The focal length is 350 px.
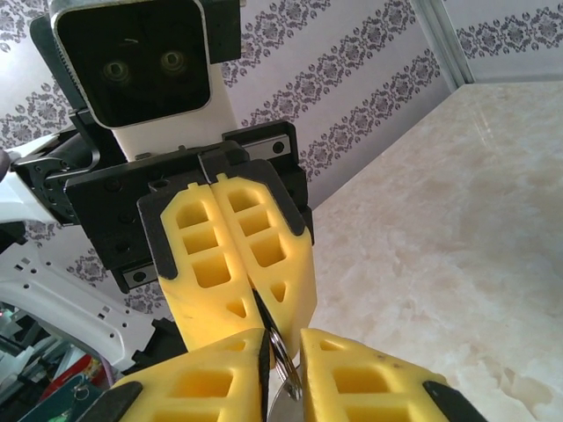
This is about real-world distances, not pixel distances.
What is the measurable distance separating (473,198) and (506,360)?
245 mm

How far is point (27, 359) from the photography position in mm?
1163

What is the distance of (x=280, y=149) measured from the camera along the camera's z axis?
16.9 centimetres

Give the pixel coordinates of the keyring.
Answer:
[283,365]

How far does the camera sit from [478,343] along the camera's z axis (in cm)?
34.1

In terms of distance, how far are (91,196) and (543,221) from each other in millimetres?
458

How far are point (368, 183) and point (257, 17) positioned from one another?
1.269 feet

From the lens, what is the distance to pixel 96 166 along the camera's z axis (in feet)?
0.72

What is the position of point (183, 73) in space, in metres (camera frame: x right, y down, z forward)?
(-0.035, -0.050, 0.123)

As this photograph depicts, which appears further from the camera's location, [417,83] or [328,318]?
[417,83]

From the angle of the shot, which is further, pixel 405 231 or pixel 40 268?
pixel 405 231

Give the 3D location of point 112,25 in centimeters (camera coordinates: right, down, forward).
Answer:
(-5.1, -5.6, 10.2)

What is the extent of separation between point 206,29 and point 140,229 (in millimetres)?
84

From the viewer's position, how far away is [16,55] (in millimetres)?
583

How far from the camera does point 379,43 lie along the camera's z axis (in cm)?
73.3

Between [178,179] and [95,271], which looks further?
[95,271]

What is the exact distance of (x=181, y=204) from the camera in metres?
0.12

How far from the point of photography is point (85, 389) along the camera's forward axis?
0.62 m
